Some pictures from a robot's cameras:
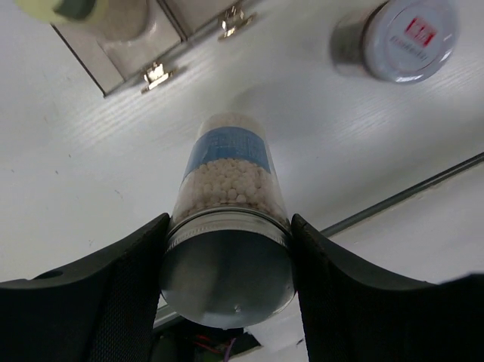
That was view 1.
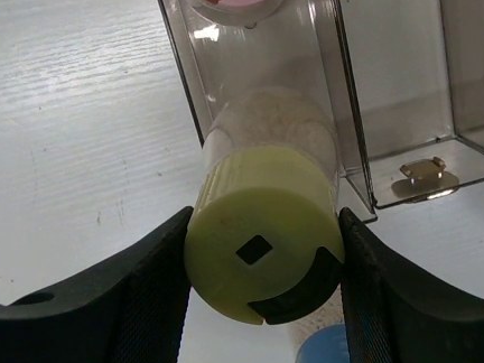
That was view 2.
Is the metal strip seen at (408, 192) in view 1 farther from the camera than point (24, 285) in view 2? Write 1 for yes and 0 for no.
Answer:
1
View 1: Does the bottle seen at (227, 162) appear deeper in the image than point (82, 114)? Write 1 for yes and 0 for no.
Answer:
0
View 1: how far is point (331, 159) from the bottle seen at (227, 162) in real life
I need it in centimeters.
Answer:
21.8cm.
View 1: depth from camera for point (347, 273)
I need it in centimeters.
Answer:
7.4cm.
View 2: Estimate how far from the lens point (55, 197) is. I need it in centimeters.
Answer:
28.7cm.
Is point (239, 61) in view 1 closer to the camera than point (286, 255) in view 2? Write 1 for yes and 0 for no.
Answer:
0
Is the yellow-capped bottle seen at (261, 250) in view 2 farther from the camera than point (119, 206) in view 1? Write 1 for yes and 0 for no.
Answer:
0
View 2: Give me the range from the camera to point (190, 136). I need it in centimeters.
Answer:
27.8cm.
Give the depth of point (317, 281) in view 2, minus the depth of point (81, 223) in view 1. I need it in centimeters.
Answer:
-22.5cm.
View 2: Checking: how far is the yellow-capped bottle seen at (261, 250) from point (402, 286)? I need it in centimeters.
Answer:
4.9cm.
